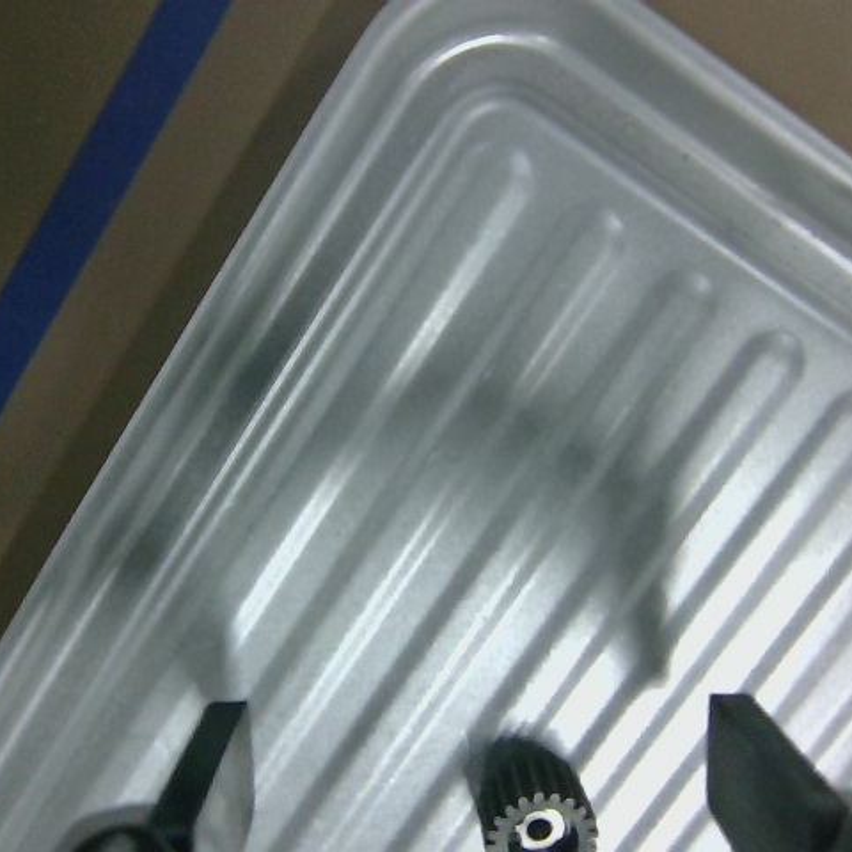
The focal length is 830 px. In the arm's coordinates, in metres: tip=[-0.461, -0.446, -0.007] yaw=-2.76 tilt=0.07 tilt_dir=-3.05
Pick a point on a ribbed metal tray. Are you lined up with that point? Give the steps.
Ribbed metal tray: at (428, 409)
Spot straight below the gripper: (474, 723)
Gap right in the image: about -0.008 m
Gap up in the image: about 0.061 m
Image right, in the arm's axes = (cos(yaw), sin(yaw)) = (cos(-2.76), sin(-2.76)) = (-0.928, -0.372)
Image up, in the arm's axes = (-sin(yaw), cos(yaw)) = (0.372, -0.928)
Move = gap right * image right + gap up * image up = -0.008 * (-0.928, -0.372) + 0.061 * (0.372, -0.928) = (0.030, -0.054) m
New position = tip + move = (-0.461, -0.446) + (0.030, -0.054) = (-0.431, -0.500) m
Distance to move = sqrt(0.030^2 + (-0.054)^2) = 0.062 m
Lined up (within 0.02 m)? 0.062 >= 0.02, so no
